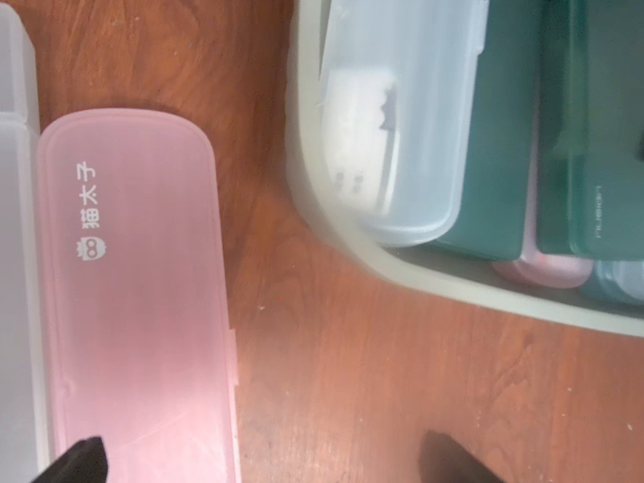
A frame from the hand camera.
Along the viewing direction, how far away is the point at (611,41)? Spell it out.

Twenty-three centimetres

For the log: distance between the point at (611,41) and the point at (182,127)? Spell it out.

Twenty-five centimetres

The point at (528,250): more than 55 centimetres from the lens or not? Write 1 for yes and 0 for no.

0

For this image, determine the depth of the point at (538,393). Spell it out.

Twenty-six centimetres

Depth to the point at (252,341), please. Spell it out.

Seventeen centimetres

